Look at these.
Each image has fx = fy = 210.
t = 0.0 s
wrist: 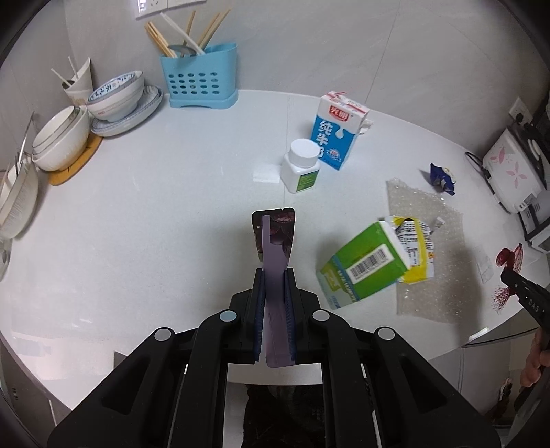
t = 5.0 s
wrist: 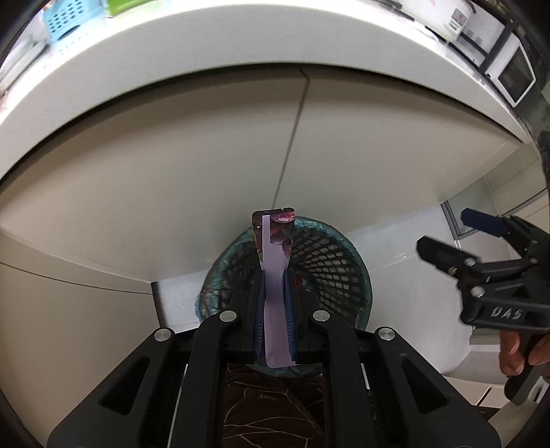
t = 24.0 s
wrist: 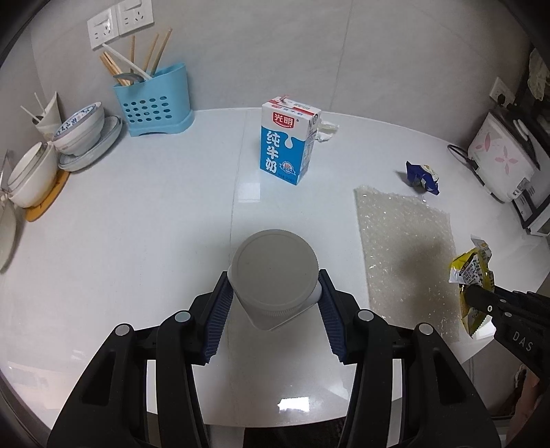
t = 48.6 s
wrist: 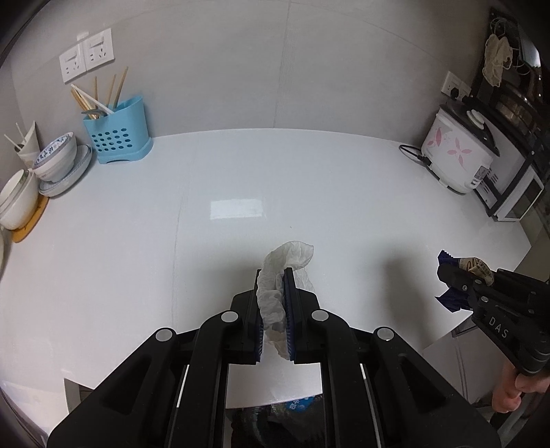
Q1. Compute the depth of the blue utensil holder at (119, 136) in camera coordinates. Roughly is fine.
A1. 13 inches.

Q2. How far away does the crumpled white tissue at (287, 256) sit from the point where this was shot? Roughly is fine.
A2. 5 inches.

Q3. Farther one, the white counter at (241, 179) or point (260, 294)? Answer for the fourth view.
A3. The white counter at (241, 179).

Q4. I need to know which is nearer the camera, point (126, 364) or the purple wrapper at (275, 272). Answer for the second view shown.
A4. Point (126, 364).

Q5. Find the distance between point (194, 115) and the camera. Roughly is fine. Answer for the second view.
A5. 5 inches.

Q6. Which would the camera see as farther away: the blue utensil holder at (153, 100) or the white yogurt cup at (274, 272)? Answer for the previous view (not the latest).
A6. The blue utensil holder.

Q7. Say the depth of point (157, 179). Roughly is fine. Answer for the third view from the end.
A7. 7 inches.

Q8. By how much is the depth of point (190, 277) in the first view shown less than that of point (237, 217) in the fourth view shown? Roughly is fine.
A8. 4 inches.

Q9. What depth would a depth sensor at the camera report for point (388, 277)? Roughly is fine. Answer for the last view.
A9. 11 inches.

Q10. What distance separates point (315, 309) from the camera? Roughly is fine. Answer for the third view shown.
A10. 8 inches.

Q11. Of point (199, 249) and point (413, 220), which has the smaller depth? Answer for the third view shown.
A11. Point (199, 249).

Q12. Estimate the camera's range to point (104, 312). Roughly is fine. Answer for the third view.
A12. 7 inches.

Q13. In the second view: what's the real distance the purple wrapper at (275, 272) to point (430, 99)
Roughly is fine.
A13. 10 inches.

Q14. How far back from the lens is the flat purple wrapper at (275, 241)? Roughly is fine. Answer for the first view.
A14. 5 inches.

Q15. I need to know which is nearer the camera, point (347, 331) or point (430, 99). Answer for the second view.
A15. Point (347, 331).

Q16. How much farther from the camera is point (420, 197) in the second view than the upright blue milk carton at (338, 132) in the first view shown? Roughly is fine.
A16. 13 inches.

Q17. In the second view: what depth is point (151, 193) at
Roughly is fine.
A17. 8 inches.

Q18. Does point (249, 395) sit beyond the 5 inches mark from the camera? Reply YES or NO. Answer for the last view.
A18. YES.

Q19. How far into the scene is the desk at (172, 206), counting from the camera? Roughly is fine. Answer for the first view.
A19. 11 inches.

